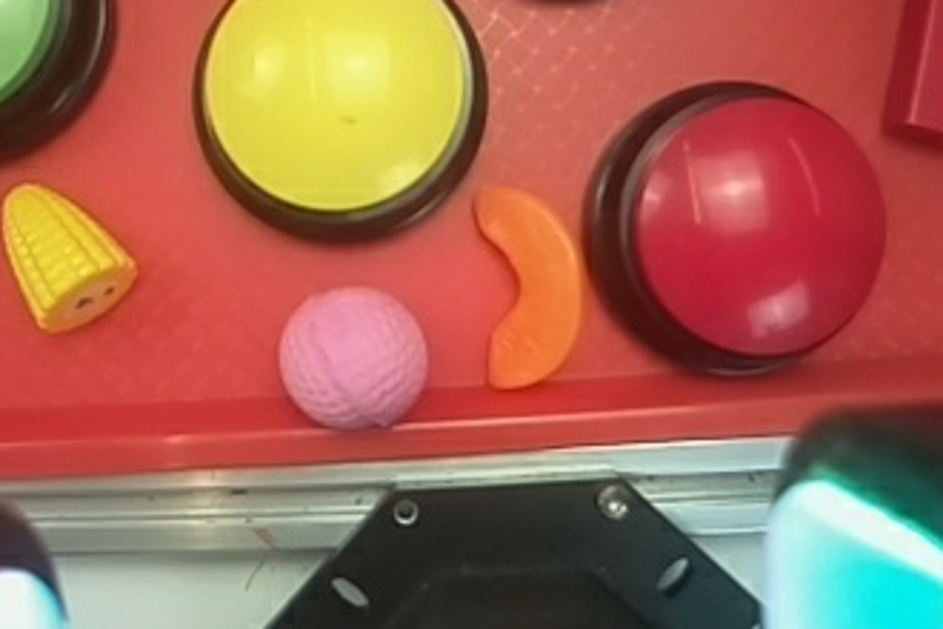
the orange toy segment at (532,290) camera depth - 28 cm
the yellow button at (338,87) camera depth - 26 cm
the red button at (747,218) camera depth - 25 cm
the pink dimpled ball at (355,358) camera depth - 25 cm
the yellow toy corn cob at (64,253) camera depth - 26 cm
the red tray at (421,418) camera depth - 28 cm
